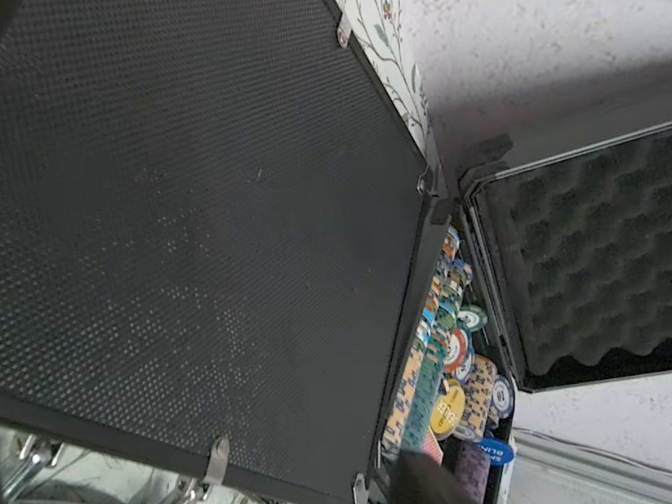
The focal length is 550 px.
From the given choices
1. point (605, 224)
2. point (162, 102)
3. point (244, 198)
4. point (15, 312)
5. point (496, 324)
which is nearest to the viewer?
point (15, 312)

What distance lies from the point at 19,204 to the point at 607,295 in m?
0.563

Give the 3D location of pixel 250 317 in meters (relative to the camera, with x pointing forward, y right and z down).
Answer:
(0.235, -0.038, 0.025)

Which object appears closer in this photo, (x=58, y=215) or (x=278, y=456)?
(x=58, y=215)

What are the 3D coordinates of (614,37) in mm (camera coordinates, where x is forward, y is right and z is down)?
(471, 210, -160)

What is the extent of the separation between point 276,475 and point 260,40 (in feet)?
0.602

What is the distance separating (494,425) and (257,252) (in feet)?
1.559

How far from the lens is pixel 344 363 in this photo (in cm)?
31.5

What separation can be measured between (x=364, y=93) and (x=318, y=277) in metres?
0.101

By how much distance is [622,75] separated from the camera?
1.621 feet

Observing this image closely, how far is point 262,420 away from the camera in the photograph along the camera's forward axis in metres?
0.251

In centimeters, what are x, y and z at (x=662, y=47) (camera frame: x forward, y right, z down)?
(46.6, 24.0, -14.9)

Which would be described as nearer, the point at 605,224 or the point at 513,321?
the point at 605,224

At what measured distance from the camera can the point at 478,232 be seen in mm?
503

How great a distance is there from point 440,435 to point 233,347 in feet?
1.197

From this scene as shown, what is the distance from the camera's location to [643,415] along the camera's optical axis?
0.839m

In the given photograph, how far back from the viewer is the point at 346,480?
334 mm

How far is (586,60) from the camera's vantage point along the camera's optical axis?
1.614 feet

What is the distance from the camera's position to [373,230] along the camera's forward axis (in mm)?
335

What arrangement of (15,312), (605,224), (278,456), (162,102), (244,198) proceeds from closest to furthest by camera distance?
(15,312), (162,102), (244,198), (278,456), (605,224)

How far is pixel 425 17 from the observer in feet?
1.630

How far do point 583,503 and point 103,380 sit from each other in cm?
92.5

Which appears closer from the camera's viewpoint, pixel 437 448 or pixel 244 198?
pixel 244 198
